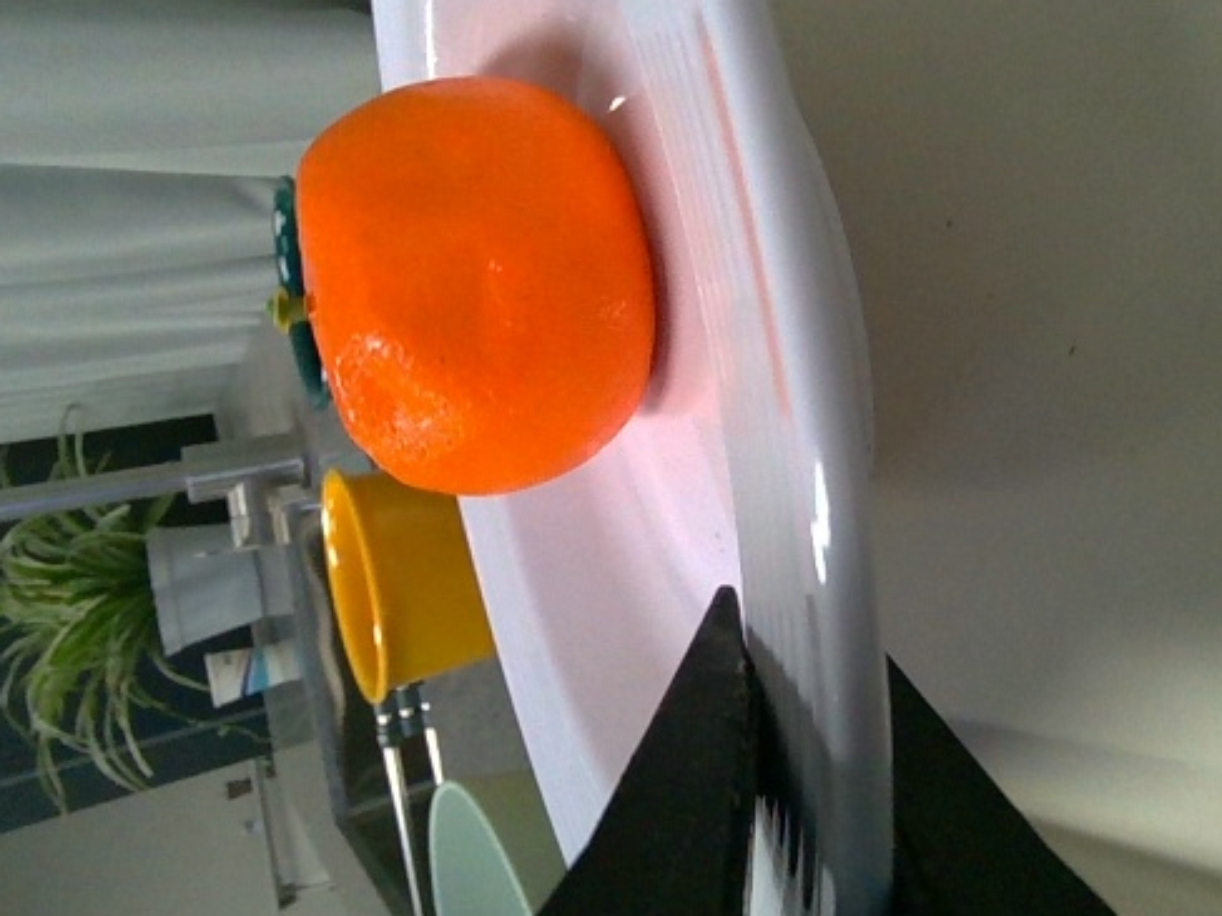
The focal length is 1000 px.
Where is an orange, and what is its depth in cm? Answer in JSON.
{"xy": [483, 282], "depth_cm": 14.1}
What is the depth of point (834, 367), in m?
0.060
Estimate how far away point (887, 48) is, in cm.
14.9
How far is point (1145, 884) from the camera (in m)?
0.132
